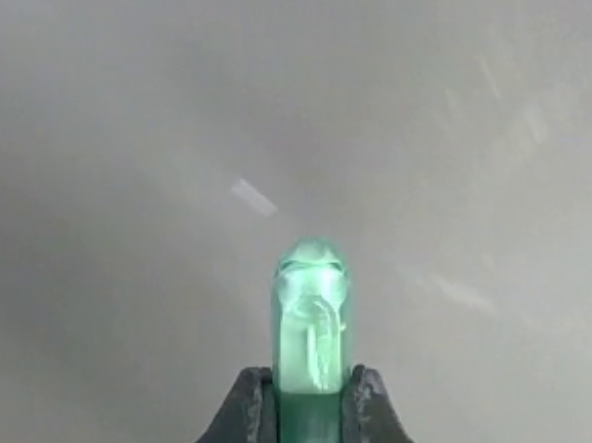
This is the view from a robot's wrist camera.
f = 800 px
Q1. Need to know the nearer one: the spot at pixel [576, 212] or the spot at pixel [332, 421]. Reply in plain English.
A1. The closer one is the spot at pixel [332, 421].

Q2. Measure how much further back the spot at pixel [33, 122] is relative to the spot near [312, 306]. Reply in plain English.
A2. Just about 7.2cm.

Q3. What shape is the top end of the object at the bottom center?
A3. Its top end is rounded, like a dome.

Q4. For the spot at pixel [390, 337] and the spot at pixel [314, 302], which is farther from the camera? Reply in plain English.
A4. The spot at pixel [390, 337] is further.

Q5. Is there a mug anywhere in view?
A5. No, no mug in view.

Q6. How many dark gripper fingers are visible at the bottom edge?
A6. Two dark gripper fingers are visible.

